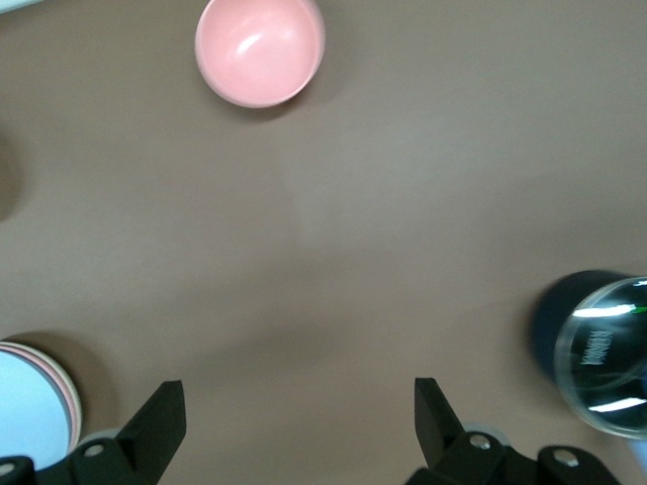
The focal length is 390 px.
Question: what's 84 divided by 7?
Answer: It's 12.

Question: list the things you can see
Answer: Pink bowl, stack of round items topped with light blue, dark glossy round object, two black gripper fingers.

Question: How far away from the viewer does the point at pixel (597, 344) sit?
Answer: 39cm

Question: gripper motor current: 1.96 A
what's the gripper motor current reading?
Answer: It reads 1.96 A.

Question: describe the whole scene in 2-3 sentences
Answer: The camera looks at a mostly empty beige-grey surface, with a pink bowl near the top and the gripper's two black fingers at the bottom. A stack of round items with a light blue one on top sits at the lower left, and a dark, shiny round object with a clear rim is at the right. Soft shadows fall across the surface.

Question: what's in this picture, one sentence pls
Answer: A wrist camera view of a plain beige-grey surface with a pink bowl, a light blue round item stacked on others, a dark glossy round object and two black gripper fingers.

